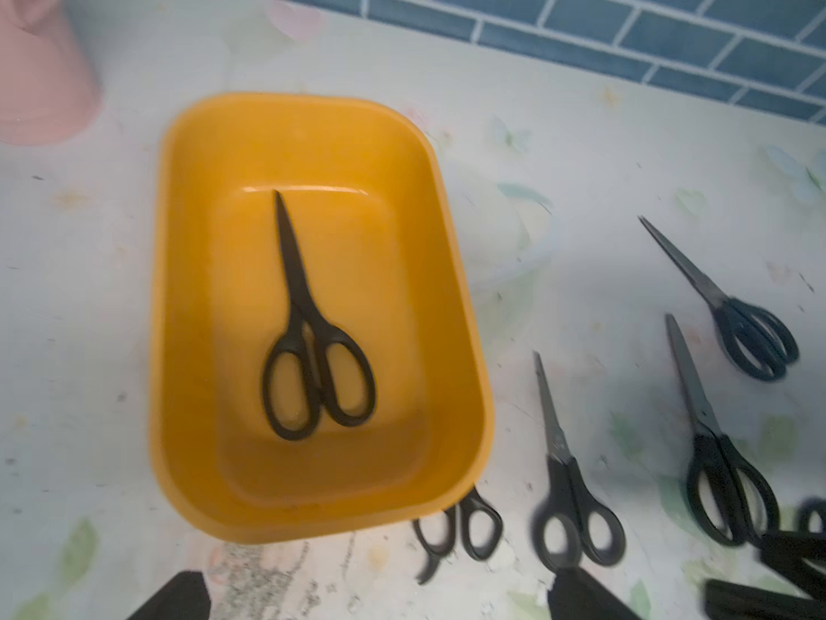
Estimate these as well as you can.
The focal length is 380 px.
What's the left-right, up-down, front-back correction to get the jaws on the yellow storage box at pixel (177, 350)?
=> 4.0 in left, then 0.1 in up, then 4.3 in forward
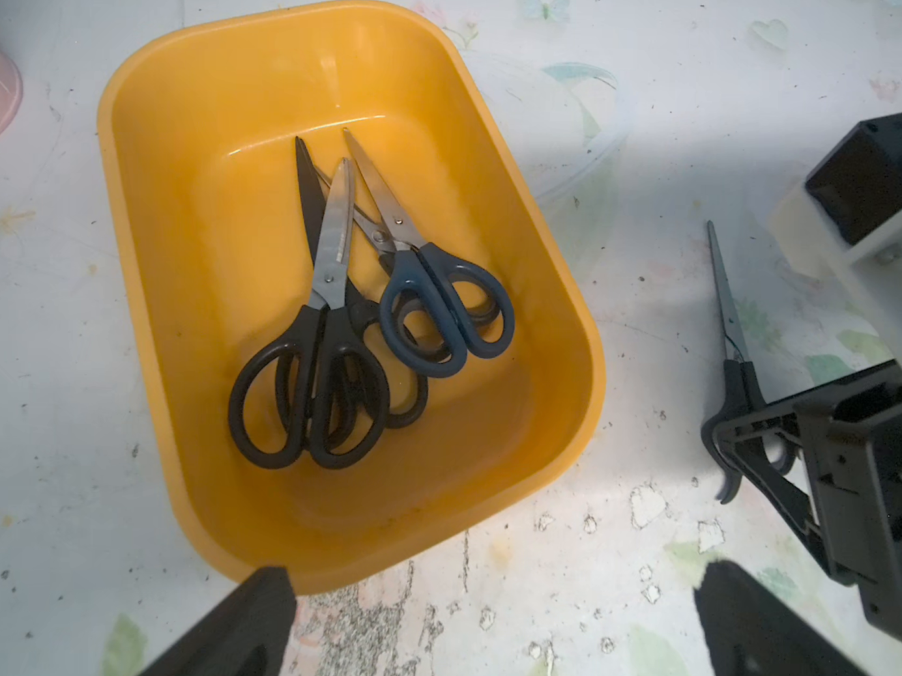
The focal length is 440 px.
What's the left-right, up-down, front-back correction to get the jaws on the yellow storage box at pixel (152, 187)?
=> 6.2 in left, then 1.8 in up, then 5.5 in forward
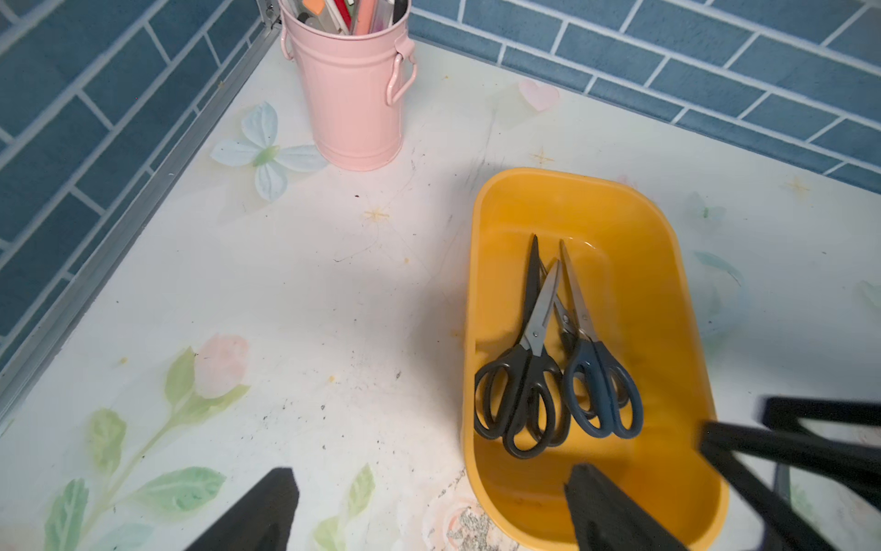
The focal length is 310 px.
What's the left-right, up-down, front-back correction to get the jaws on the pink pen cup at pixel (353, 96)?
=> 2.5 in left, then 4.1 in up, then 8.6 in forward
